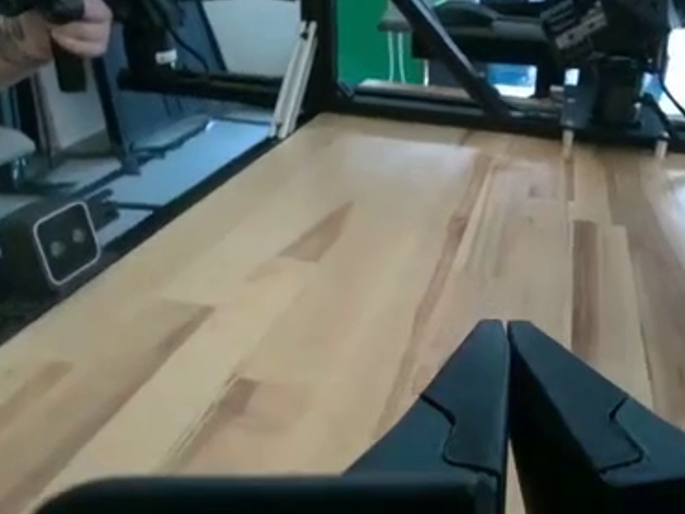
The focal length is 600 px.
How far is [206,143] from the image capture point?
3.06 metres

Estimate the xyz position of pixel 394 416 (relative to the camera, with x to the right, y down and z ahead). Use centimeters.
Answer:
(2.7, 8.0, 30.2)

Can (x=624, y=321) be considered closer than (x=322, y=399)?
No

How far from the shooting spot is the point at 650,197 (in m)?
0.52

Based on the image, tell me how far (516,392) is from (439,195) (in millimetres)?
462

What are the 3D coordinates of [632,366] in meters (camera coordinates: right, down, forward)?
(0.165, 0.063, 0.322)

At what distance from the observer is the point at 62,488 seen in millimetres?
279

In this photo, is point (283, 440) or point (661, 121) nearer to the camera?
point (283, 440)

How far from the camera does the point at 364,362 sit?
13.36 inches

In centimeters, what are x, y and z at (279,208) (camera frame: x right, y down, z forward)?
(-5.0, -4.0, 51.8)

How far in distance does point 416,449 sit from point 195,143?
10.283 ft

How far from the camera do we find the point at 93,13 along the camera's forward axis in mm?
666

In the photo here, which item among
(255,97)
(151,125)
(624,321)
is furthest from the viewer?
(151,125)

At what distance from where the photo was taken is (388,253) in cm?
44.6

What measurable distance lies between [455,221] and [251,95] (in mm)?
405

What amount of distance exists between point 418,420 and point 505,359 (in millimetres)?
22

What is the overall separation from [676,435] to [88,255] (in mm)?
409

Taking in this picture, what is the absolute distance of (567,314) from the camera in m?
0.37

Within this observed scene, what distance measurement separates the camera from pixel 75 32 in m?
0.66

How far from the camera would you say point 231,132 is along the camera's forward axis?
10.678 ft

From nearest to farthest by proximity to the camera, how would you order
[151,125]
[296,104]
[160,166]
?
[296,104], [160,166], [151,125]

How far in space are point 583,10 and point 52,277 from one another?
0.46m
